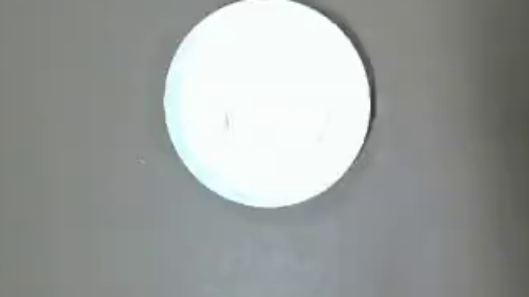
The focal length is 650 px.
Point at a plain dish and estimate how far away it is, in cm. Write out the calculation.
Location: (269, 104)
Opposite edges: (164, 102), (372, 102)
Size in the image = 372 - 164 = 208 px
Actual size ~ 18.9 cm
Depth = focal length * actual size / size in the image = 650 * 18.9 / 208 = 59.1 cm
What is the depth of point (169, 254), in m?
0.615
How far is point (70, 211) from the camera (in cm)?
61.5
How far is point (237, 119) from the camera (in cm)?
59.3
